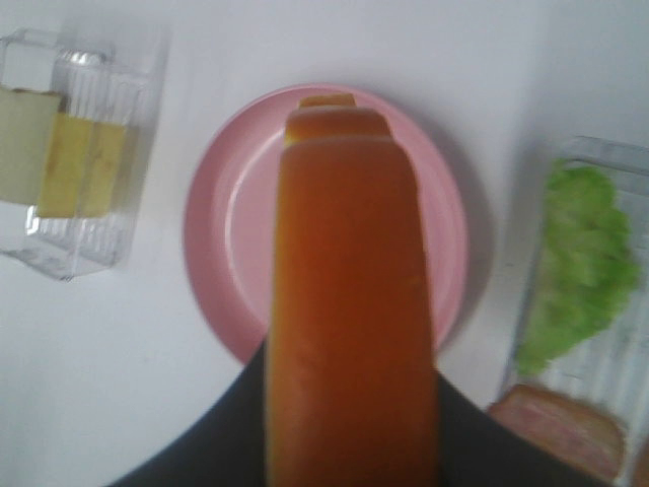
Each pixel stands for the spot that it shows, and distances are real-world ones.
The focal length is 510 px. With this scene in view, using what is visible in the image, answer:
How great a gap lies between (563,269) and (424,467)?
19.3cm

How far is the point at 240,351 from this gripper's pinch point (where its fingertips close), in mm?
247

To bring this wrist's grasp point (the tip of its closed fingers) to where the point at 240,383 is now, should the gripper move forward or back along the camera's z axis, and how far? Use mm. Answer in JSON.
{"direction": "back", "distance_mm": 31}

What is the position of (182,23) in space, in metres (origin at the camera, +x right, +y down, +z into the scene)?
(-0.115, -0.162, 0.413)

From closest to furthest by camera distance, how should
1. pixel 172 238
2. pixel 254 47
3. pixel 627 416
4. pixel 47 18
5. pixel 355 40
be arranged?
pixel 627 416 → pixel 355 40 → pixel 254 47 → pixel 172 238 → pixel 47 18

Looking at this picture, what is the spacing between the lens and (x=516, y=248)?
0.309m

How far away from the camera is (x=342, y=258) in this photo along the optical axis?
6.1 centimetres

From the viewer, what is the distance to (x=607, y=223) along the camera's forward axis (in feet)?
0.908

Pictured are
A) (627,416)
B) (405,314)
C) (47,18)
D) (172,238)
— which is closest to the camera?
(405,314)

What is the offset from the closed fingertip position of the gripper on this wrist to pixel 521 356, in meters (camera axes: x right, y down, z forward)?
(0.099, 0.035, 0.138)

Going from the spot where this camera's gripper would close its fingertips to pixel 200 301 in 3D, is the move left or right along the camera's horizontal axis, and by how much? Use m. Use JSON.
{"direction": "left", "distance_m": 0.089}

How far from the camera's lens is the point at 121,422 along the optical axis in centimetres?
43.6

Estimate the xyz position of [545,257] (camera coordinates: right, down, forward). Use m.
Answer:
(0.104, 0.015, 0.242)

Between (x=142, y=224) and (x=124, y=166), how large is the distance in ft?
0.173

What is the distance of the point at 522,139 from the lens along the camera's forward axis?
30.8 cm

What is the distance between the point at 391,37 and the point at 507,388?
236mm

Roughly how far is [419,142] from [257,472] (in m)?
0.262

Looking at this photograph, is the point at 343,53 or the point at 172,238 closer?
the point at 343,53

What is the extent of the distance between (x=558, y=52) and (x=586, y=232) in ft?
0.356

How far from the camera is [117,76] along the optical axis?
0.440 meters

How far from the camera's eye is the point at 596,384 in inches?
11.41

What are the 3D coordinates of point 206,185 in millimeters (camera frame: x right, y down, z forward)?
(-87, -29, 375)

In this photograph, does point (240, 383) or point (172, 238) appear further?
point (172, 238)

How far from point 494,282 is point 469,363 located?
5.3 centimetres

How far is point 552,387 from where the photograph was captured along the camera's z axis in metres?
0.299

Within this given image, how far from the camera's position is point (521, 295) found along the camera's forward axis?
1.007 ft

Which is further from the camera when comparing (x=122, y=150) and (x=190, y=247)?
(x=122, y=150)
